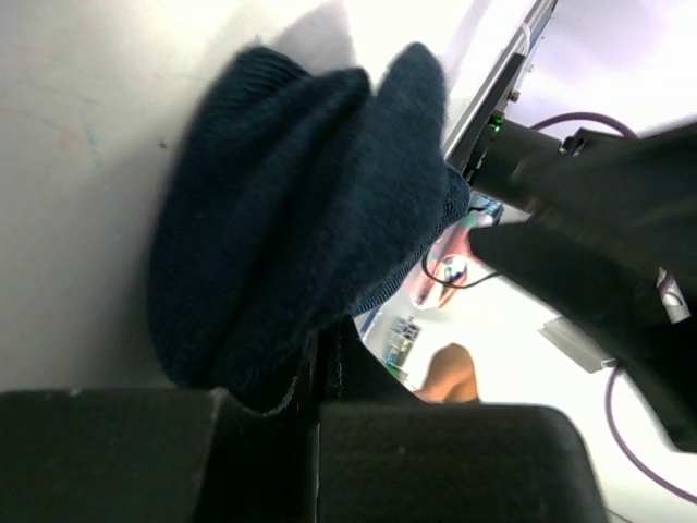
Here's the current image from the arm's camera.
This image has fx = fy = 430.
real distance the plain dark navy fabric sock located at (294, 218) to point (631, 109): 63.9 cm
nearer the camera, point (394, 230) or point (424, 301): point (394, 230)
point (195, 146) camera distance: 6.8 cm
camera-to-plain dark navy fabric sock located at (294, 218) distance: 8.1 cm
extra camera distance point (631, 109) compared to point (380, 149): 47.0 cm
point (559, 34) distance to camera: 52.7 cm
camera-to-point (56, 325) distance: 6.0 cm
